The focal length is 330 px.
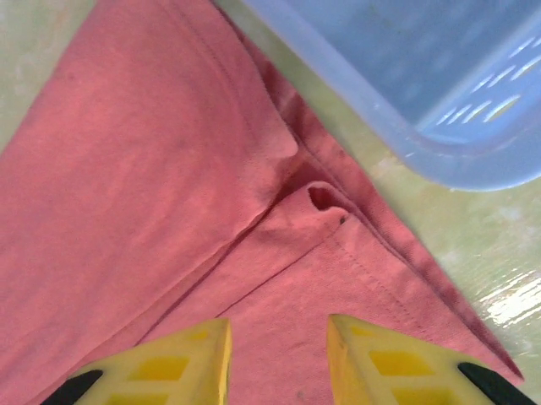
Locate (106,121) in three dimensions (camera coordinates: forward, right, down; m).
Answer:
(0.183, -0.093, -0.046)

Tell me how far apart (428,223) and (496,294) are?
4.2 cm

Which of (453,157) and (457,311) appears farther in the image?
(457,311)

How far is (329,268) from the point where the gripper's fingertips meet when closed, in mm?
72

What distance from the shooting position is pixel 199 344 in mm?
74

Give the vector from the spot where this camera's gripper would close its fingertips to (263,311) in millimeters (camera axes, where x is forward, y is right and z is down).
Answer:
(82, -7, 22)

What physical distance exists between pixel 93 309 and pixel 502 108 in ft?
0.804

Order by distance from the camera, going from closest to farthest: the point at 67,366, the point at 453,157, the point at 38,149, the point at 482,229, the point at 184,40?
the point at 453,157 → the point at 482,229 → the point at 184,40 → the point at 38,149 → the point at 67,366

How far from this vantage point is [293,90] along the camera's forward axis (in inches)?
5.95

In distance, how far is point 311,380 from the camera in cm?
17.4

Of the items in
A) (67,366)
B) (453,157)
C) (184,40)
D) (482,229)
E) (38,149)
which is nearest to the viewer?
(453,157)

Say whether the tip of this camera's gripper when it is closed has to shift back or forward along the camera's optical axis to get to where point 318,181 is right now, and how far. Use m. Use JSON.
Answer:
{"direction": "forward", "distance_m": 0.055}

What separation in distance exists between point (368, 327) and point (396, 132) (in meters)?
0.047

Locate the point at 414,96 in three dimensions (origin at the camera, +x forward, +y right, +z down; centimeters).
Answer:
(13.8, 6.0, -4.5)

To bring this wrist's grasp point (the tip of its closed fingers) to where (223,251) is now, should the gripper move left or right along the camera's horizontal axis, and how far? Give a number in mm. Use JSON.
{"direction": "left", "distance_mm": 28}

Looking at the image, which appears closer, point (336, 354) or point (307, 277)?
point (336, 354)

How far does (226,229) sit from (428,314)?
0.348 feet

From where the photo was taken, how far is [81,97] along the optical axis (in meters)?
0.185

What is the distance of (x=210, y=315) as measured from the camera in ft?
0.609

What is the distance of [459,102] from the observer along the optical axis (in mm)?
133

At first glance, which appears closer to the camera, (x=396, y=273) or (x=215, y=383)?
(x=215, y=383)

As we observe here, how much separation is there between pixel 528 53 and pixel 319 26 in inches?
3.21

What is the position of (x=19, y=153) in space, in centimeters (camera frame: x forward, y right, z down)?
(20.5, -15.9, -3.1)

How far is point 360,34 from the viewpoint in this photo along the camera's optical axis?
0.457 ft

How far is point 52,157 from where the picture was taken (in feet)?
0.650

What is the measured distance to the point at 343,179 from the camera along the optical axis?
0.153 metres

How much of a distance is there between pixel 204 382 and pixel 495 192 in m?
0.134
